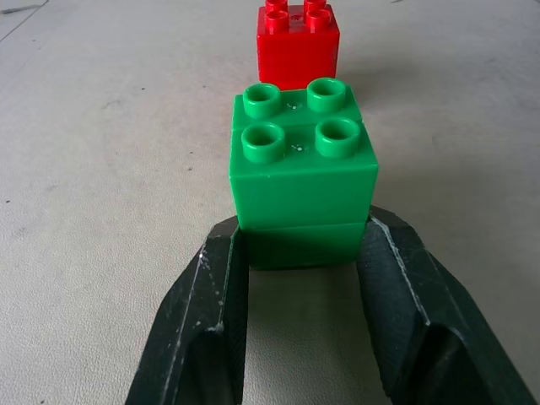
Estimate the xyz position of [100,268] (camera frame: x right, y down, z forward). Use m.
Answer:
(-0.052, 0.020, 0.101)

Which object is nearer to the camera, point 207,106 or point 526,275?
point 526,275

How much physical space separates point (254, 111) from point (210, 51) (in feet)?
0.439

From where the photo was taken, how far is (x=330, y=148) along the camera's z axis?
0.073 metres

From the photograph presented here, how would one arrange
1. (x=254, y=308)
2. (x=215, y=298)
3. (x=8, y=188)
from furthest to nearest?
(x=8, y=188) → (x=254, y=308) → (x=215, y=298)

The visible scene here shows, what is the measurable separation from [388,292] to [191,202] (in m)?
0.071

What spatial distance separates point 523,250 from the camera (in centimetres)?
9.4

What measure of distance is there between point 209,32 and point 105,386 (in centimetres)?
20.8

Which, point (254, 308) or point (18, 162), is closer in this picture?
point (254, 308)

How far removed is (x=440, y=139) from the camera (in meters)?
0.131

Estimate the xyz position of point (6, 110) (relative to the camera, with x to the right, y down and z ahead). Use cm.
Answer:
(-13.8, -4.9, 17.2)

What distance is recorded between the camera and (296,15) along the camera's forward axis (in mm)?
131

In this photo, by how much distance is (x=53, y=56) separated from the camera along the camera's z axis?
211 mm

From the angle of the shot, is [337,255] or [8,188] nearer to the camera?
[337,255]

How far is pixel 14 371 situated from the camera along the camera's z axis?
83mm

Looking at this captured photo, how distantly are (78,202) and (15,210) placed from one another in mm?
24

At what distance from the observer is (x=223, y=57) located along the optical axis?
192 millimetres

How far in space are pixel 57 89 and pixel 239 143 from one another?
0.518ft

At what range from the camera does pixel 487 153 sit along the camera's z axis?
123 millimetres

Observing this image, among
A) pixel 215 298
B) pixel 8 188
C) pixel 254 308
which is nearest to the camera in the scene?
pixel 215 298

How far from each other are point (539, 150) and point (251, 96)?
0.111 metres

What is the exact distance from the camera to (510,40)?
180 millimetres

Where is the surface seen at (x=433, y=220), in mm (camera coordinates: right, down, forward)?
(47, 5, 96)
